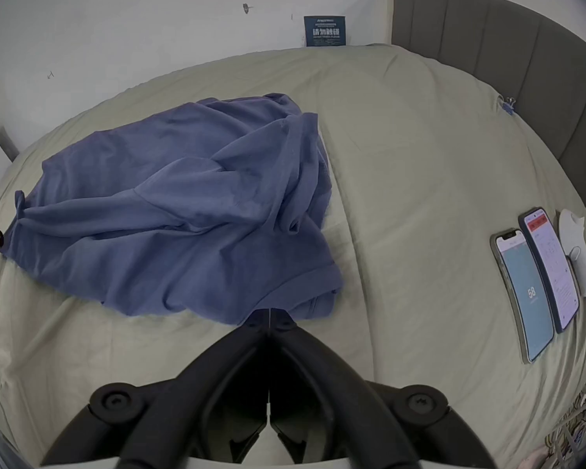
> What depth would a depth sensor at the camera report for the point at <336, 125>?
11.0 inches
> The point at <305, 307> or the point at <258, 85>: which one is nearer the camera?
the point at <305, 307>
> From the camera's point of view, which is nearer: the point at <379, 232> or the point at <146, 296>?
the point at <146, 296>
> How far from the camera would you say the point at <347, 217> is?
8.0 inches
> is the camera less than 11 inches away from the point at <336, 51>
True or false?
false
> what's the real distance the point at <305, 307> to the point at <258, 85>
16.7 inches
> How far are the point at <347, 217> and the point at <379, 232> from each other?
1.3 inches
